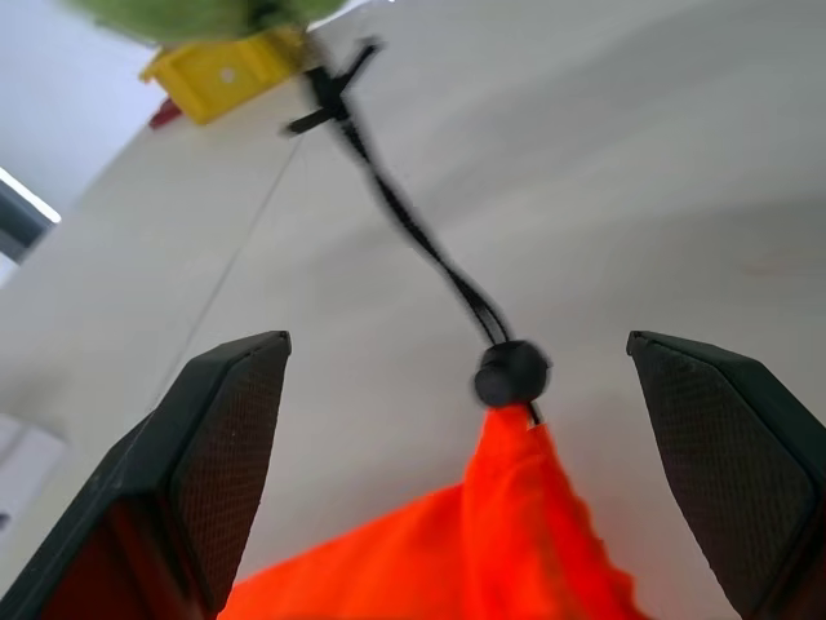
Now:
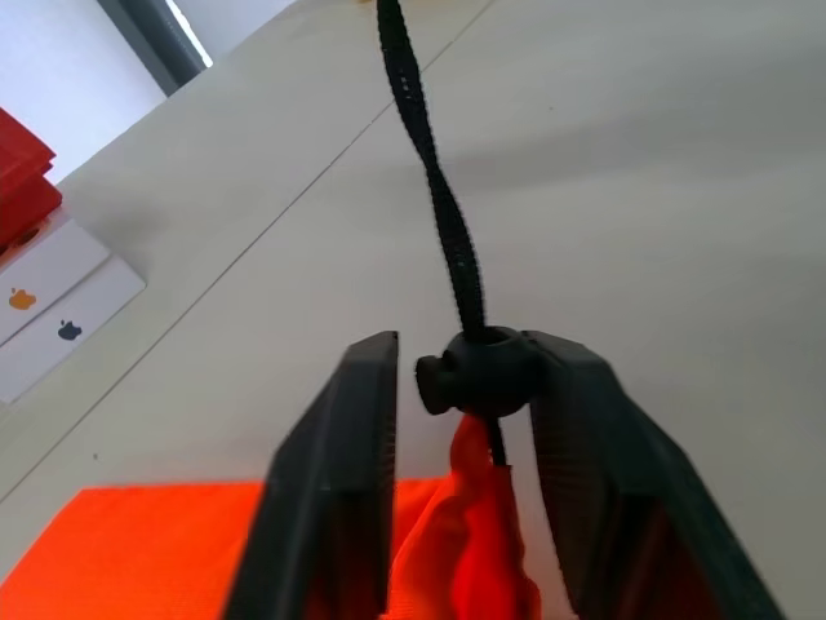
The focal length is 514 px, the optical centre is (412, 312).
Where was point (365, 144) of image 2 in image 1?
[251, 248]
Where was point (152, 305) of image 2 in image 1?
[84, 461]
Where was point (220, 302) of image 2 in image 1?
hidden
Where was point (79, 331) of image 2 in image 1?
[5, 516]
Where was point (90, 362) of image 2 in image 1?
[31, 542]
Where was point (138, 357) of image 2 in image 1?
hidden
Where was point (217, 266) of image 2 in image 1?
[142, 401]
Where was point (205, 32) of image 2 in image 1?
[44, 189]
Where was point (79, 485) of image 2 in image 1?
out of view
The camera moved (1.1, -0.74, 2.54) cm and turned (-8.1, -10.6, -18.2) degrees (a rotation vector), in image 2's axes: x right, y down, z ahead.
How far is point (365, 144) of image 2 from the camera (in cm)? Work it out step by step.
Same point in image 1: (251, 248)
Lens distortion: small
Corrected for the turn = (251, 248) rotated by (8.1, 10.6, 18.2) degrees = (385, 144)
Parallax in x = 385 - 365 = 20 px
Pixels from centre = 385 - 412 = -27 px
Depth = (focal length * move right - pixels from centre * move ahead) / parallax = (514 * 1.1 - (-27) * 2.54) / 20 = (565.4 - (-68.58)) / 20 = 633.98 / 20 = 31.7 cm
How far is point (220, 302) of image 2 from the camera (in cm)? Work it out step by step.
Same point in image 1: hidden, so can't triangulate
Depth by eye ~ 26.7 cm
